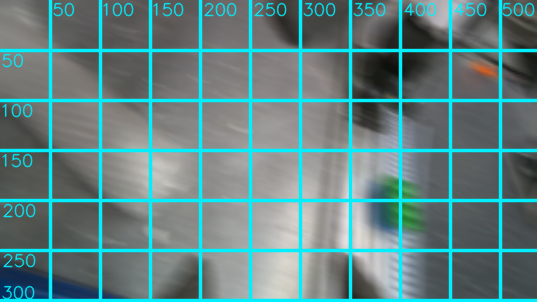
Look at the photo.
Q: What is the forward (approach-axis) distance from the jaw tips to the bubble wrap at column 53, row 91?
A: 166 mm
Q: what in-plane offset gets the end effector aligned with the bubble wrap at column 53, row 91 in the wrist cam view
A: 209 mm to the left, then 16 mm up
